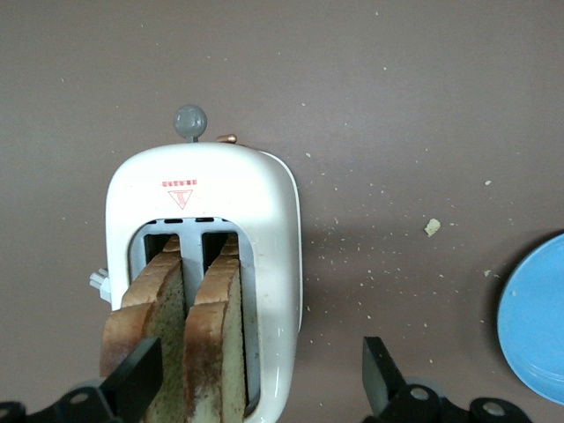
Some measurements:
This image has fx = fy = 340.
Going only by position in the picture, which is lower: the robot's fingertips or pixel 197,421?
Pixel 197,421 is lower in the picture.
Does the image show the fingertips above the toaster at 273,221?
No.
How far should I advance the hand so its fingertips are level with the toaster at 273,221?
0.071 meters along the approach axis.
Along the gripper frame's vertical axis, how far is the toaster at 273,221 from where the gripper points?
Move the gripper 0.052 meters up.
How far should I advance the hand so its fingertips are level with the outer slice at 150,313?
0.019 meters along the approach axis.
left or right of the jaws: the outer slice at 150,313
I'd say left.
